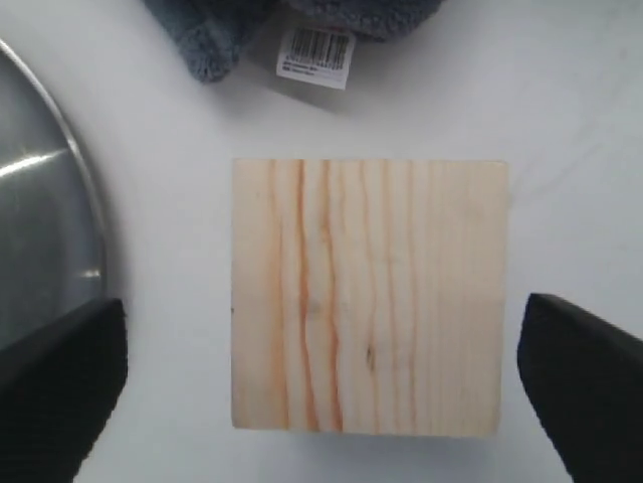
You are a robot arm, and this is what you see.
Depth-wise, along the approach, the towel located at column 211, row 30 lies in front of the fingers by 4 in.
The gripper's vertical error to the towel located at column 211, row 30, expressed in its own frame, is 3 in up.
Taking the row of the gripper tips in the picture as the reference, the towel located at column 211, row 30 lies above it.
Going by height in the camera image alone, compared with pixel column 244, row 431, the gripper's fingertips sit higher.
